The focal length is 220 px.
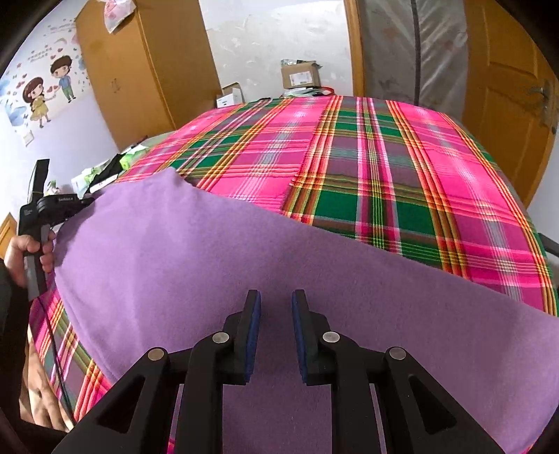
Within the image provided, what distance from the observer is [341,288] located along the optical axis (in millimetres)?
127

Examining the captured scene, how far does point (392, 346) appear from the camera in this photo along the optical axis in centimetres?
9.9

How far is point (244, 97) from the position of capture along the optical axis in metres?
1.32

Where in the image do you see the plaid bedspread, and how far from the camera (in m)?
[384, 168], 0.224 m

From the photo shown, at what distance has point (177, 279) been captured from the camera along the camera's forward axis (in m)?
0.15

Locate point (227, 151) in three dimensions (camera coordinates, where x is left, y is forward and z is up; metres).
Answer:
(0.082, 0.319, 0.142)

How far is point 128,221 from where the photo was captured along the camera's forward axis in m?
0.22

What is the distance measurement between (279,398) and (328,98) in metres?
0.59

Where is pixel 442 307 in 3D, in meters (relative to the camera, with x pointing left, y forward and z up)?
(-0.104, 0.103, -0.043)

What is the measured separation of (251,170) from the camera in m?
0.26

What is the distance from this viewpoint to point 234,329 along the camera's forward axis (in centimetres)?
8.7

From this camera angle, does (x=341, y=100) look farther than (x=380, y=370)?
Yes

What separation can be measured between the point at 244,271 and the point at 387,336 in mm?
103

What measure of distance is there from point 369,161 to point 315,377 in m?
0.25

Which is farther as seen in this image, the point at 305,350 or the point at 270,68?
the point at 270,68

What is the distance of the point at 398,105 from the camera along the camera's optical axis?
390 mm

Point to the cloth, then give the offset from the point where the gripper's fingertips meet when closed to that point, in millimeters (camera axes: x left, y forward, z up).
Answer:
(210, 262), offset (53, 29, 19)

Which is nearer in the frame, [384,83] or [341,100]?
[341,100]

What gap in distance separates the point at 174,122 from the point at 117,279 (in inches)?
48.63
